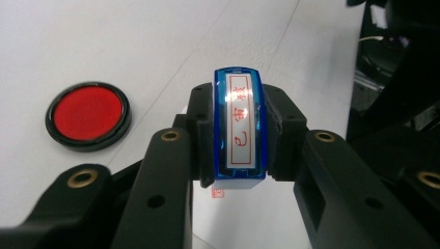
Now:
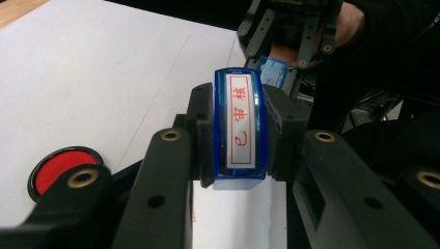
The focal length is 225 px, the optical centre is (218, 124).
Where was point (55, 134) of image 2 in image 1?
[82, 64]
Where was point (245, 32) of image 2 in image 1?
moved
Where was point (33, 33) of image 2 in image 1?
out of view
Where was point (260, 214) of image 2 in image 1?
hidden
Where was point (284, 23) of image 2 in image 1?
out of view
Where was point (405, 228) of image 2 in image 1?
on the gripper
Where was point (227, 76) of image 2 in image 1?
moved
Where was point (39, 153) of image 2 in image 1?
[63, 82]
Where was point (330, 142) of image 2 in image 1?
on the gripper
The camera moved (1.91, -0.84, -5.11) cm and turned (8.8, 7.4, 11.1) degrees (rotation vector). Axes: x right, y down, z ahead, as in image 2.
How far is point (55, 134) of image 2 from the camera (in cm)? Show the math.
Same point in image 1: (82, 64)
Lens distortion: small
Corrected for the turn = (82, 64) rotated by (-8.8, -7.4, -11.1) degrees = (36, 128)
Disparity in x = 36 − 55 = -19 px
Pixels from centre = 36 − 218 = -182 px
Depth = (focal length × move right − pixels from centre × move ahead) / disparity = (225 × 1.91 − (-182) × (-5.11)) / (-19) = (429.75 − 930.02) / (-19) = -500.27 / (-19) = 26.3 cm
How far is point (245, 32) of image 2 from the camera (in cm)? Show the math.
Same point in image 1: it moved, so can't triangulate
Depth ≈ 18.7 cm
